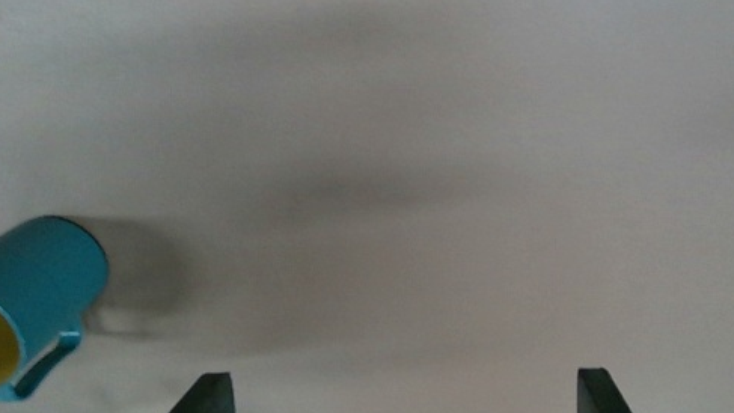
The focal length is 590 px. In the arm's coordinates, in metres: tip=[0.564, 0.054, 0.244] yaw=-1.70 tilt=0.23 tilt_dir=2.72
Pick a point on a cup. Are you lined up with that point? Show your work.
Cup: at (30, 282)
Spot straight below the gripper: (448, 140)
Offset right in the image: about -0.262 m
Offset up in the image: about -0.074 m
Image right, in the arm's axes = (cos(yaw), sin(yaw)) = (cos(-1.70), sin(-1.70)) = (-0.129, -0.992)
Image up, in the arm's axes = (-sin(yaw), cos(yaw)) = (0.992, -0.129)
Move = offset right * image right + offset up * image up = -0.262 * (-0.129, -0.992) + (-0.074) * (0.992, -0.129) = (-0.040, 0.269) m
Goal = tip + move = (0.564, 0.054) + (-0.040, 0.269) = (0.524, 0.323) m
Length of the move = sqrt((-0.040)^2 + 0.269^2) = 0.272 m
Lined up (within 0.02 m)? 0.272 >= 0.02, so no
